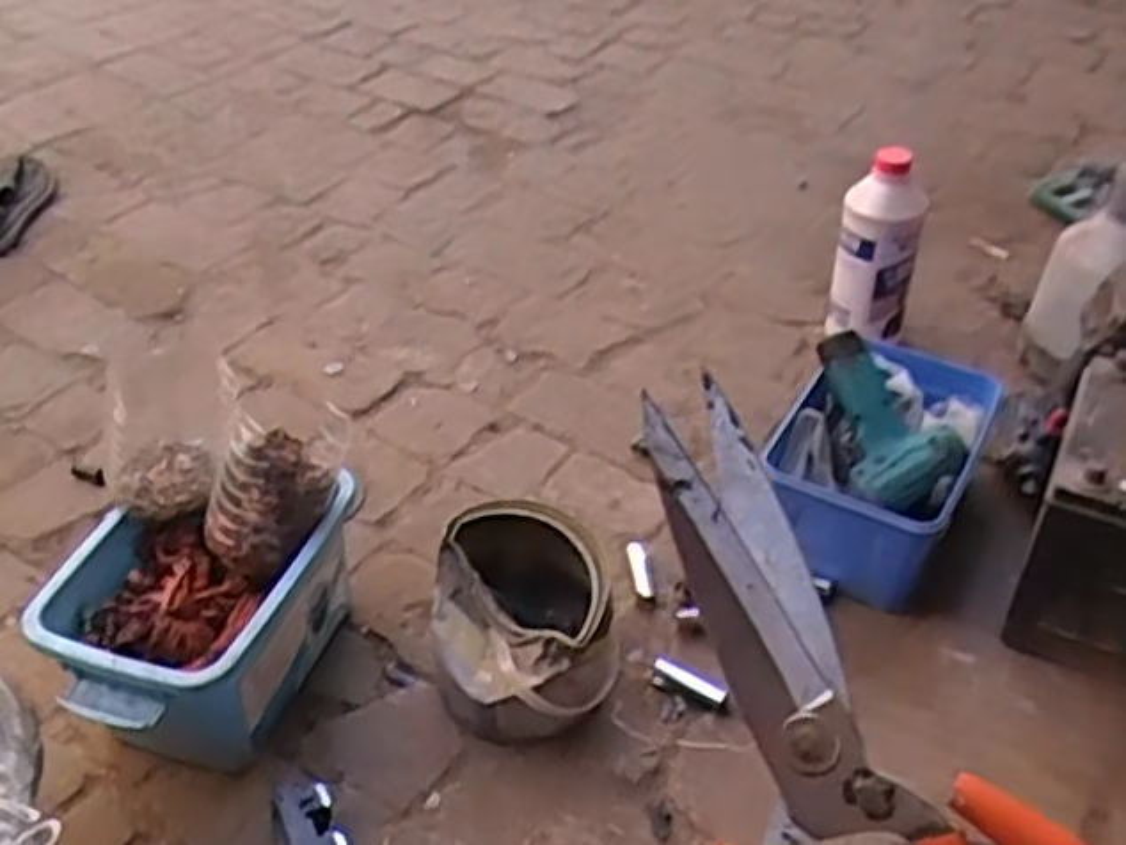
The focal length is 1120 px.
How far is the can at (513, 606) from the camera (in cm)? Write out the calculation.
Opposite edges: (524, 499), (524, 742)
True size ≈ 20.8 cm
Apparent size = 742 − 499 = 243 px
Depth = focal length × true size ÷ apparent size = 1120 × 20.8 ÷ 243 = 95.9 cm
